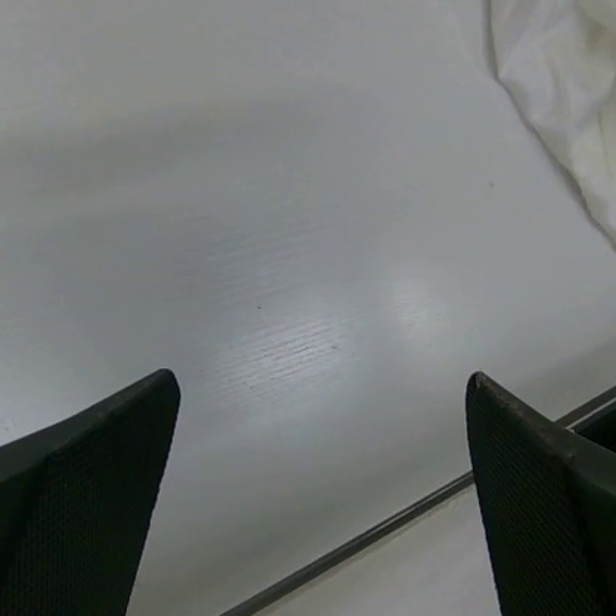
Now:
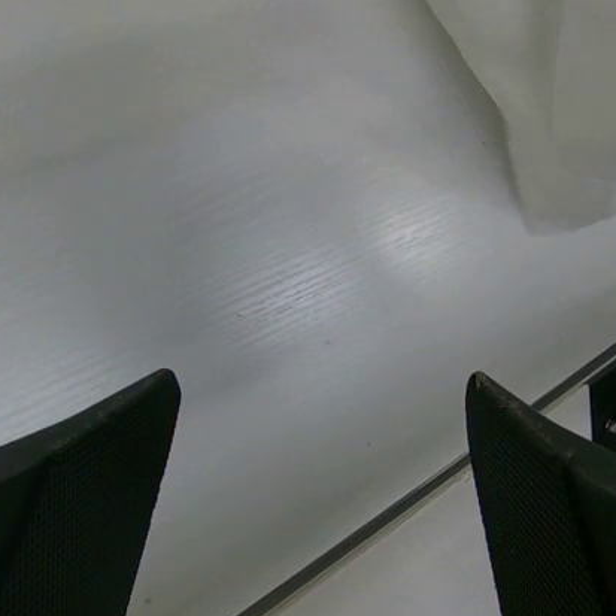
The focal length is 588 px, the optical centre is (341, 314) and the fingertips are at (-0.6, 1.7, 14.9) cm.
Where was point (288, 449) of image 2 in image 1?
[283, 470]
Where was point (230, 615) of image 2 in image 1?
out of view
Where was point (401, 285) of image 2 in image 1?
[405, 333]
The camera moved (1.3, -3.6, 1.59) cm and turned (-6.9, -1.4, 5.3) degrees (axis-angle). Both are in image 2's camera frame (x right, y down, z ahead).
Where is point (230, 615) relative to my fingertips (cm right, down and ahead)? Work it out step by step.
In image 1: out of view, so can't triangulate
Estimated depth ≈ 32.5 cm
Right of the camera ≈ -6.2 cm
Down from the camera ≈ 16.8 cm
From the fingertips = (right, down, depth) - fingertips = (-6.2, 16.8, 32.5) - (-0.6, 1.7, 14.9) = (-5.6, 15.1, 17.6) cm
Between the fingers? no
